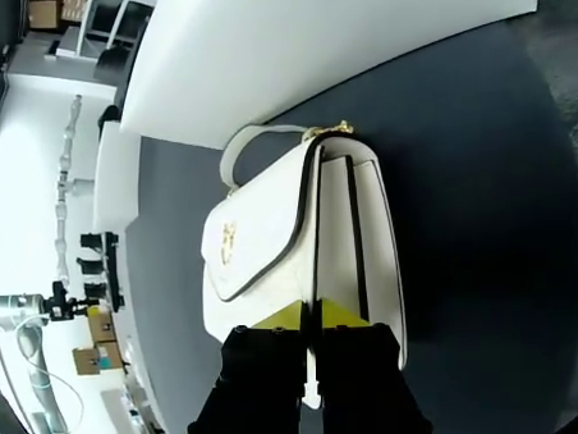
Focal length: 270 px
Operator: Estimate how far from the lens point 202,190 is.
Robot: 40.0cm.
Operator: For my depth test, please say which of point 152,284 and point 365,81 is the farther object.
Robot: Point 152,284.
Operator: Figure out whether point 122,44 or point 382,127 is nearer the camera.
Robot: Point 382,127.
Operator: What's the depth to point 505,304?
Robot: 12.0cm.
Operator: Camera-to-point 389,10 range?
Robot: 13.2cm.
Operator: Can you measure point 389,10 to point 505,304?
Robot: 20.4cm.
